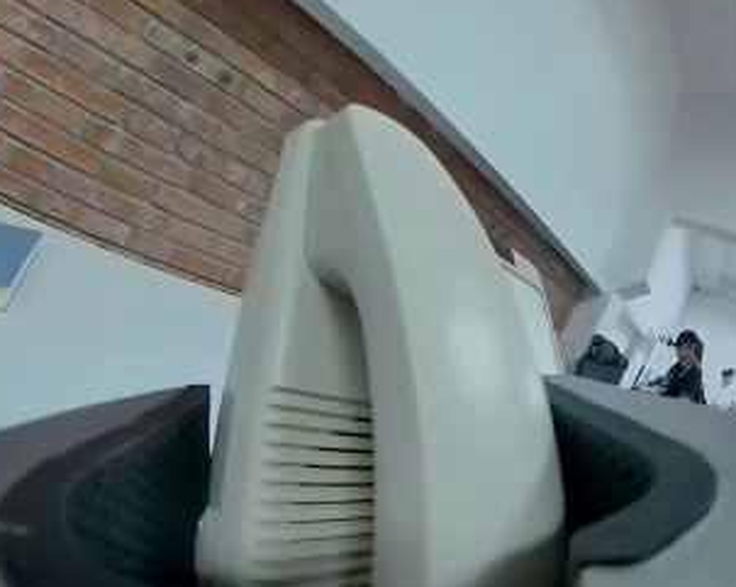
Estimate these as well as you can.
[request] Now find how far the spot at pixel (x=703, y=266) is from the cream plastic push-button telephone at pixel (x=396, y=417). In centimetres, please. Digits only.
[reply] 760.7
[request] the cream plastic push-button telephone at pixel (x=396, y=417) further than 10 cm from cam
Yes or no?
[reply] No.
[request] How far off is the handset at pixel (x=313, y=515) from whoever took this picture, in centimetres? Digits only.
[reply] 6.7
[request] The spot at pixel (x=222, y=1) from the handset at pixel (x=313, y=515), distance, in centimetres? Digits only.
[reply] 88.8
